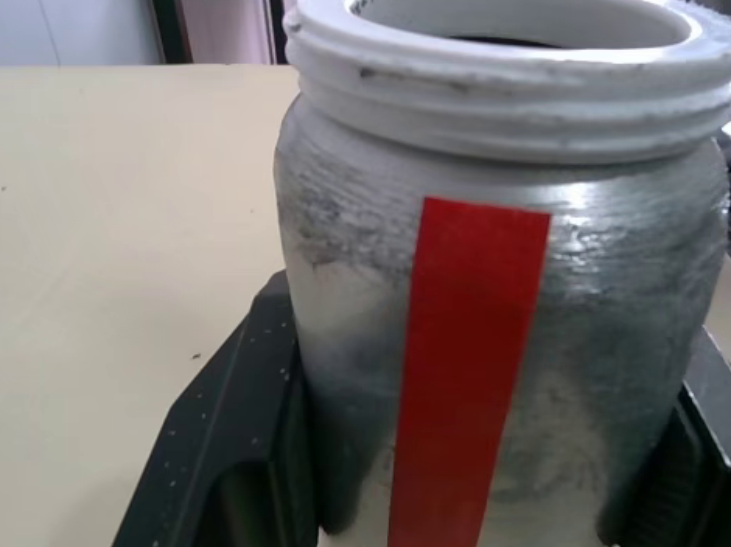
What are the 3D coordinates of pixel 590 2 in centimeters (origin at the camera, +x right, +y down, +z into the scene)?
(2.5, -3.1, 6.5)

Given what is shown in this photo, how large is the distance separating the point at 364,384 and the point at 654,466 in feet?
0.109

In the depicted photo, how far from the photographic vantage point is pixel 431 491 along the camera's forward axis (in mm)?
62

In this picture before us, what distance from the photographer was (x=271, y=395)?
0.064 metres

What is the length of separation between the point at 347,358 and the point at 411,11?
3.9 cm

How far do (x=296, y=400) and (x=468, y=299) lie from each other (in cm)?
2.3

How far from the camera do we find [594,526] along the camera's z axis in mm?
66

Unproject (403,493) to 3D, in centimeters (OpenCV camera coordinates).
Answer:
(0.4, 2.2, 6.4)

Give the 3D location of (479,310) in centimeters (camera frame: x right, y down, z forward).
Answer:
(1.0, 0.3, 5.4)

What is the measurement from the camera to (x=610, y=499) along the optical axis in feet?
0.211

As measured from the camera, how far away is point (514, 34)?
0.070 meters

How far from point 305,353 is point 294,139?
0.023 meters

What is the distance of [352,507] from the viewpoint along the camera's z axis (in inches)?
2.73

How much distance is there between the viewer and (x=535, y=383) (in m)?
0.055

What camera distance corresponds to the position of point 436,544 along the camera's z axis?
0.066 m

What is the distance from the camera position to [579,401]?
0.184 feet
